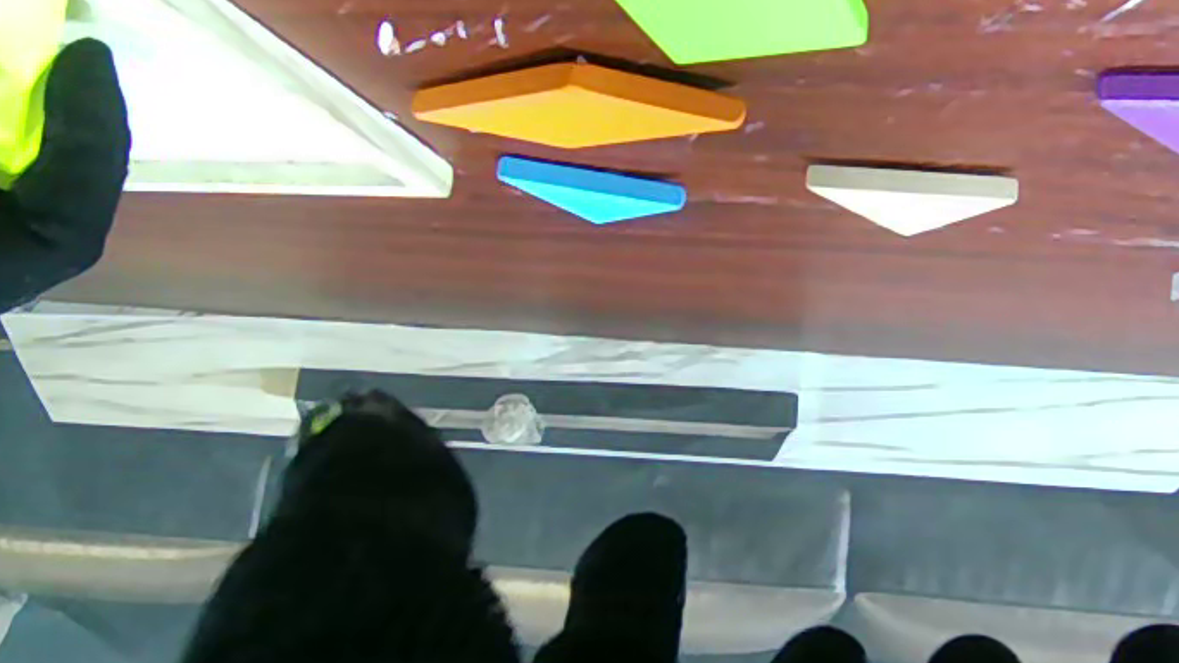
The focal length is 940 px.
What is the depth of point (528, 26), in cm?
23.5
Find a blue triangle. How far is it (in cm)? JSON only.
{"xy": [604, 197], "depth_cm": 32.9}
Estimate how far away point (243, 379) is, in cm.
68.8
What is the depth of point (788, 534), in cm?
64.9
